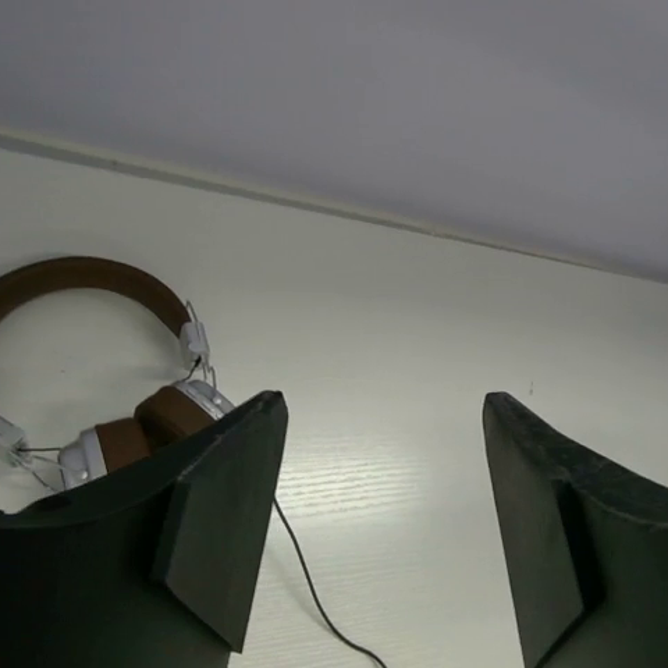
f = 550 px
Query: If the robot picked up the headphones at (184, 407), would it need to carry it left or right to reach the brown headband at (20, 285)?
Result: left
Query: In the wrist camera image, which vertical direction is the headphones at (184, 407) from the brown headband at (20, 285)? Reply with down or up.
Result: down
Query: Does a forward move of 150 millimeters leave the gripper's fingertips short of the headphones at (184, 407)?
Result: nope
